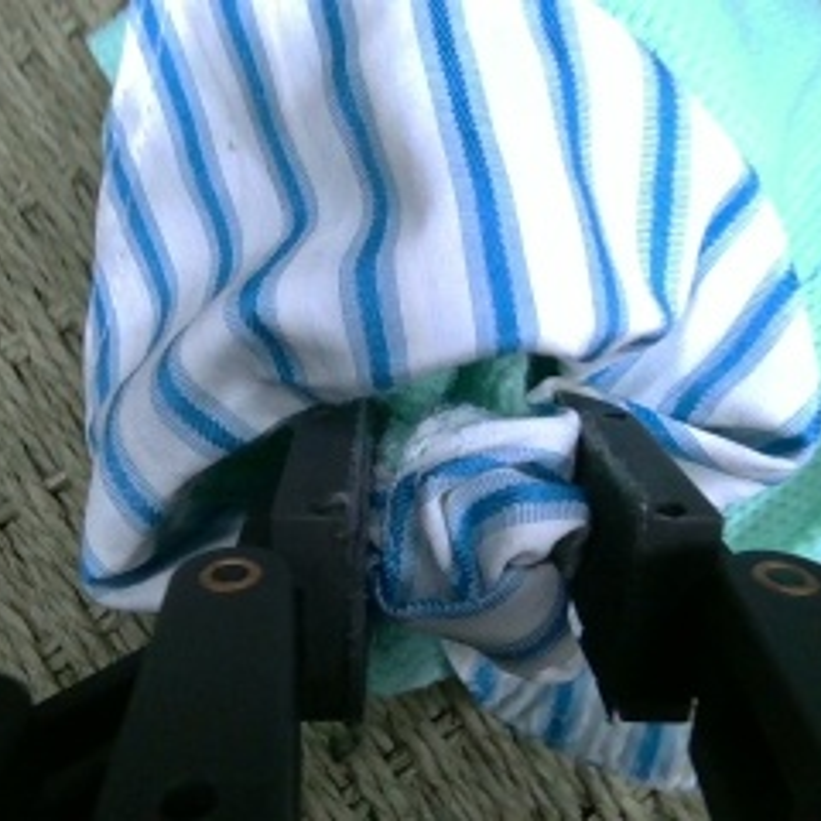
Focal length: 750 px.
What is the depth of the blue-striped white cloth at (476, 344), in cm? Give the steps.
Physical size: about 10.0 cm
Edge pixels: (100, 223), (807, 451)
Size in pixels = sqrt((807 - 100)^2 + (451 - 223)^2) = 743 px
Distance from the camera = focal length * physical size / size in pixels = 750 * 10.0 / 743 = 10.1 cm
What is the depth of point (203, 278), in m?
0.098
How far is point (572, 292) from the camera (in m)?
0.099
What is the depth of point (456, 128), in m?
0.099
